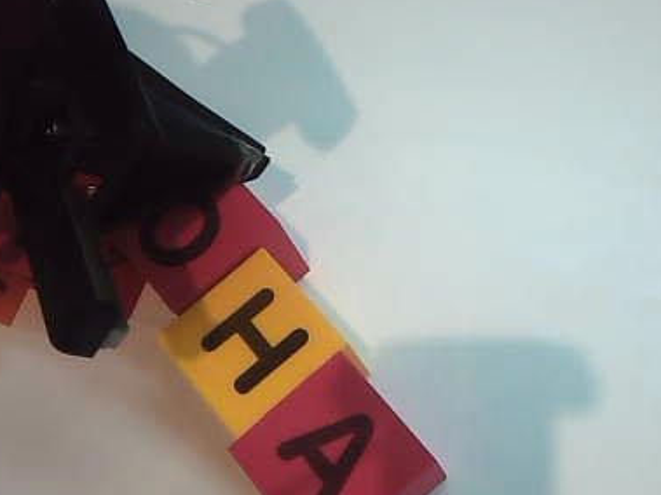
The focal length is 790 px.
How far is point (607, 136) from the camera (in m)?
0.33
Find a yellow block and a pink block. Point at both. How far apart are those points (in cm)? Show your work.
Yellow block: at (253, 339), depth ≈ 27.7 cm
Pink block: at (332, 457), depth ≈ 26.0 cm
Offset across the image ≈ 4.8 cm
Depth offset = 27.7 − 26.0 = 1.7 cm
Straight-line distance = √(offset across the image² + depth offset²) = √(4.8² + 1.7²) = 5.1 cm
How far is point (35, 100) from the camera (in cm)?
21.3
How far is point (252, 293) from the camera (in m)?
0.28
